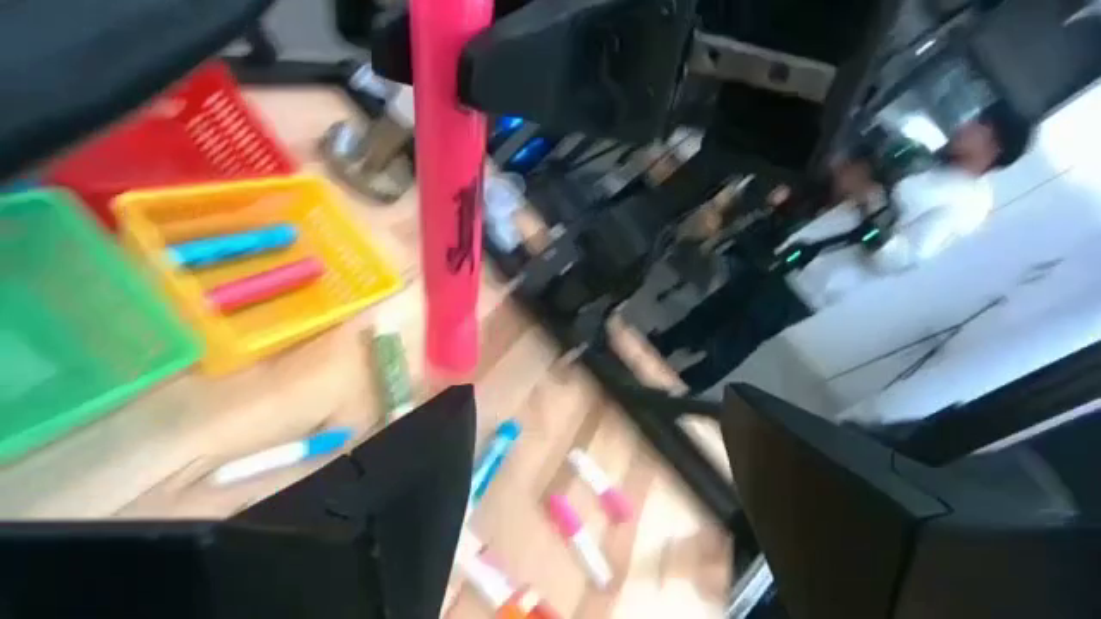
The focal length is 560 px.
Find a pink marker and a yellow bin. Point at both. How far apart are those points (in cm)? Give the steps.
Pink marker: at (613, 499), depth: about 55.1 cm
Yellow bin: at (322, 220), depth: about 43.9 cm
Offset across the image: about 35.3 cm
Depth offset = 55.1 - 43.9 = 11.2 cm
Total distance = sqrt(offset across the image^2 + depth offset^2) = sqrt(35.3^2 + 11.2^2) = 37.0 cm
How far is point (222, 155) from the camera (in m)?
0.434
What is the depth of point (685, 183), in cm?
56.5
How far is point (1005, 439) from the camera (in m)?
0.537
